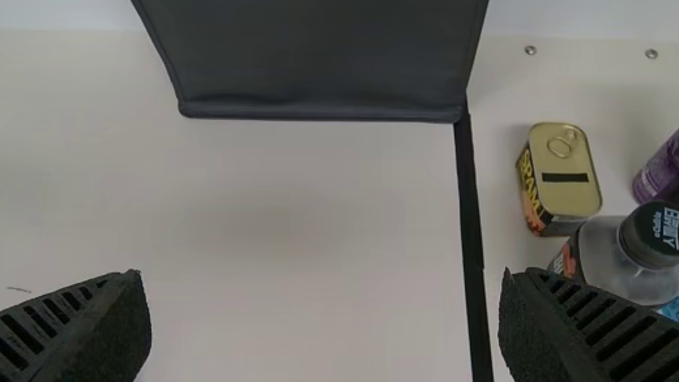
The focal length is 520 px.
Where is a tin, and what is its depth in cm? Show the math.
Pixel: (556, 172)
Edge pixels: (520, 185), (595, 172)
Apparent span = sqrt((595 - 520)^2 + (185 - 172)^2) = 76 px
Actual span ≈ 6.7 cm
Depth = focal length * actual span / apparent span = 520 * 6.7 / 76 = 45.8 cm
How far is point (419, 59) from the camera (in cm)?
48.1
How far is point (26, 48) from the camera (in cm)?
58.5
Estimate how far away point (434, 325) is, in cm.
45.4
